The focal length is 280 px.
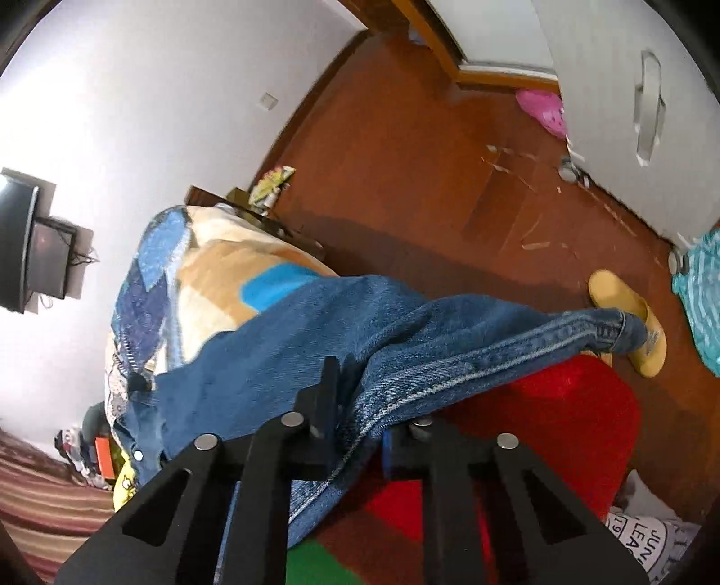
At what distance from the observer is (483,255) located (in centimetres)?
63.2

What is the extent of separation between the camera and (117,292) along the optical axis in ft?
3.863

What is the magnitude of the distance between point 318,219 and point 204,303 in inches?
34.62

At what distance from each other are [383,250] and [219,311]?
66.3 cm

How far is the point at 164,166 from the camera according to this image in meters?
1.087

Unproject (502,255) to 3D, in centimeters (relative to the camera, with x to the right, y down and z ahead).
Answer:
(36.7, -10.1, 59.8)

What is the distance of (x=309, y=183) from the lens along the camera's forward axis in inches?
46.41

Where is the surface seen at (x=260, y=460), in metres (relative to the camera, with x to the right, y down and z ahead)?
(-0.023, 0.041, 0.059)

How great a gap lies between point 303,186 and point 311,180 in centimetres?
5.2

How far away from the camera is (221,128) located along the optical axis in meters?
1.182

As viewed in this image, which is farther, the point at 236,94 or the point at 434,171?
the point at 236,94

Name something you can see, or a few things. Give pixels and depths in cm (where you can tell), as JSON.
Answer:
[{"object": "yellow slipper", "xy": [654, 353]}, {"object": "wooden floor", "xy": [427, 157], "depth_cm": 79.6}]

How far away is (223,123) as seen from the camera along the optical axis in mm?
1172

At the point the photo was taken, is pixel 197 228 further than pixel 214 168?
No

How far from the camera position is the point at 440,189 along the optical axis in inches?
29.44

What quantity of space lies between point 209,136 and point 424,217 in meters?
1.217

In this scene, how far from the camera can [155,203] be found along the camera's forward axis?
1144mm

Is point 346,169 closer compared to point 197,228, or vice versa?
point 197,228
